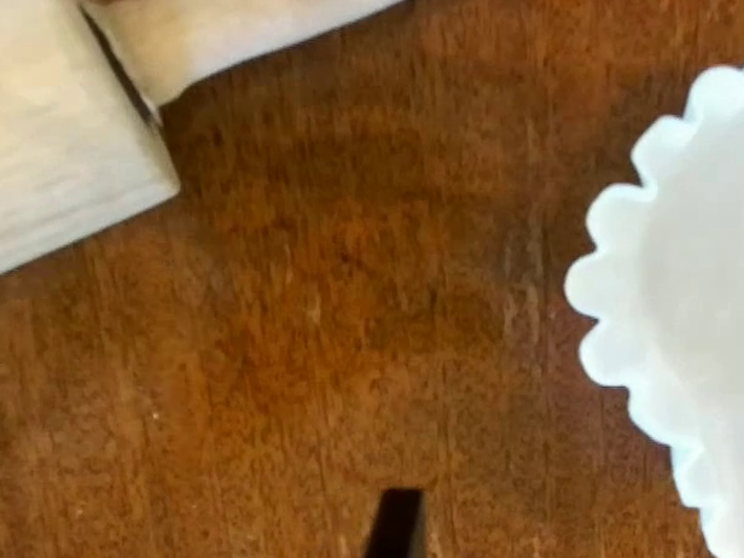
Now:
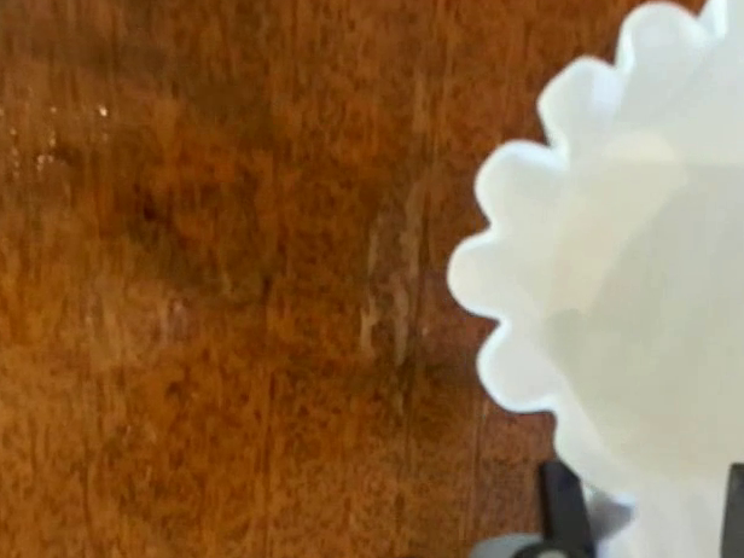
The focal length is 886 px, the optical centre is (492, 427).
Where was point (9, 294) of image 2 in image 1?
[255, 331]
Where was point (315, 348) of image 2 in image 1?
[472, 340]
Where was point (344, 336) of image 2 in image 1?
[493, 327]
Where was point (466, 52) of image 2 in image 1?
[562, 96]
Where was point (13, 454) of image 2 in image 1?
[269, 447]
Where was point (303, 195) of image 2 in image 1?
[452, 225]
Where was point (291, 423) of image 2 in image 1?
[460, 398]
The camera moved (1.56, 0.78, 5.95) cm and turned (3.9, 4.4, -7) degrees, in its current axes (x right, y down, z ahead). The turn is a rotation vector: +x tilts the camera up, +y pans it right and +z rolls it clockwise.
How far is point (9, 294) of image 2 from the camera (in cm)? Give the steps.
Same point in image 1: (255, 331)
Lens distortion: small
Without the rotation = (255, 331) rotated by (-3.9, -4.4, 7) degrees = (192, 357)
Disparity in x = 192 - 9 = 183 px
Pixels from centre = 192 - 492 = -300 px
Depth = (focal length * move right - pixels from centre * move ahead) / disparity = (886 * 1.56 - (-300) * 5.95) / 183 = (1382.16 - (-1785)) / 183 = 3167.16 / 183 = 17.3 cm
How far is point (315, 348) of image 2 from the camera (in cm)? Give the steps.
Same point in image 1: (472, 340)
Lens distortion: small
Without the rotation = (472, 340) rotated by (-3.9, -4.4, 7) degrees = (411, 394)
Disparity in x = 411 - 315 = 96 px
Pixels from centre = 411 - 492 = -81 px
Depth = (focal length * move right - pixels from centre * move ahead) / disparity = (886 * 1.56 - (-81) * 5.95) / 96 = (1382.16 - (-481.95)) / 96 = 1864.11 / 96 = 19.4 cm
